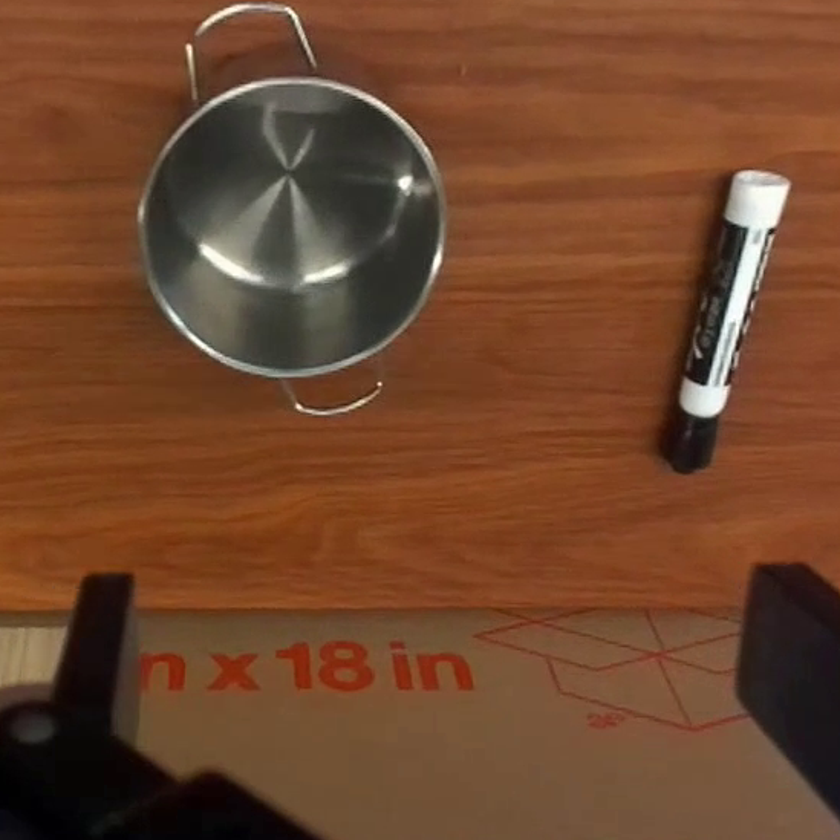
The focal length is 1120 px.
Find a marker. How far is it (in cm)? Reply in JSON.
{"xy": [758, 193], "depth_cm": 40.1}
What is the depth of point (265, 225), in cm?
41.7
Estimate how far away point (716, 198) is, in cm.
41.3
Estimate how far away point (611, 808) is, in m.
0.432
